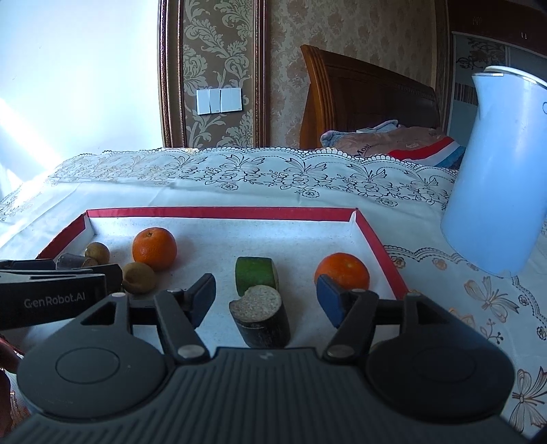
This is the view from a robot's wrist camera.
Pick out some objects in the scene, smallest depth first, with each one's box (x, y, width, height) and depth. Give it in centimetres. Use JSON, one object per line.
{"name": "dark cylindrical vegetable piece", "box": [229, 285, 61, 63], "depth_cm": 14.0}
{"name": "green cucumber piece", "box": [235, 256, 44, 41], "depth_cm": 18.1}
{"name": "brown round fruit", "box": [80, 258, 19, 10], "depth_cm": 18.2}
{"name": "brown round fruit", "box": [122, 262, 35, 33], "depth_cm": 18.6}
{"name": "brown round fruit", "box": [84, 242, 26, 23], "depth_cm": 20.1}
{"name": "white red-rimmed tray", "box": [38, 207, 370, 145], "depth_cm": 26.0}
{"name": "white light switch", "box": [196, 89, 15, 26], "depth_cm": 81.4}
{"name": "white light switch", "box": [209, 88, 12, 25], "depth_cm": 81.8}
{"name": "white light switch", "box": [220, 87, 22, 25], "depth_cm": 85.7}
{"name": "folded blanket", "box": [320, 120, 80, 28], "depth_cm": 104.3}
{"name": "wooden headboard", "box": [300, 45, 140, 104], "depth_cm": 109.7}
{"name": "folded blanket", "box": [330, 127, 135, 42], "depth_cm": 117.0}

